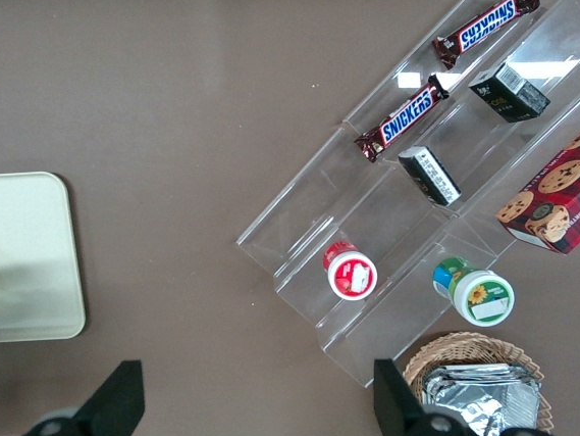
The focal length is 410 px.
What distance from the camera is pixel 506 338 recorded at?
2.075 feet

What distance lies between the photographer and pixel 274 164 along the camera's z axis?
59.6 cm

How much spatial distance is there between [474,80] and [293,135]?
24.3cm

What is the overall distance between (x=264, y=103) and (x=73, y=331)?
1.503ft

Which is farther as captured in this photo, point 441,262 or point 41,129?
point 41,129

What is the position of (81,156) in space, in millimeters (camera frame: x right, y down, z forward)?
(-307, -90, 596)

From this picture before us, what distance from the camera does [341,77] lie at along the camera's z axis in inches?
22.73

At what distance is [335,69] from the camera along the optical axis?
0.58 metres

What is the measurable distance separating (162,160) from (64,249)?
0.20m

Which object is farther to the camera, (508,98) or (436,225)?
(436,225)

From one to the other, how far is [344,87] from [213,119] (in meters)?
0.19

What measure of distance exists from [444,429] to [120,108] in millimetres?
600

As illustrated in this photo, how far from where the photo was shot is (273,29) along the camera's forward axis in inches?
22.34

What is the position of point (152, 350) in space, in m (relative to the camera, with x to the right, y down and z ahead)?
(-0.218, 0.210, 0.638)

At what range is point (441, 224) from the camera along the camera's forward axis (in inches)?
22.53

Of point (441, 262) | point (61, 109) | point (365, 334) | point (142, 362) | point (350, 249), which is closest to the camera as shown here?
point (350, 249)

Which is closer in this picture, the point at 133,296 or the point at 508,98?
the point at 508,98

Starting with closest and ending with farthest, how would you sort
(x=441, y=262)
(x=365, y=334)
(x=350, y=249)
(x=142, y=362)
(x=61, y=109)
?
(x=350, y=249)
(x=441, y=262)
(x=365, y=334)
(x=61, y=109)
(x=142, y=362)

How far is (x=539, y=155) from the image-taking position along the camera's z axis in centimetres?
55.1

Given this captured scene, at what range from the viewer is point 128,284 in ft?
2.05

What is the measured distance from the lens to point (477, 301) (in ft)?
1.27

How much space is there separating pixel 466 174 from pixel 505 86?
17.0cm

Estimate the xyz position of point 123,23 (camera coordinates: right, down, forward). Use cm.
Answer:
(-23.1, -26.9, 56.7)
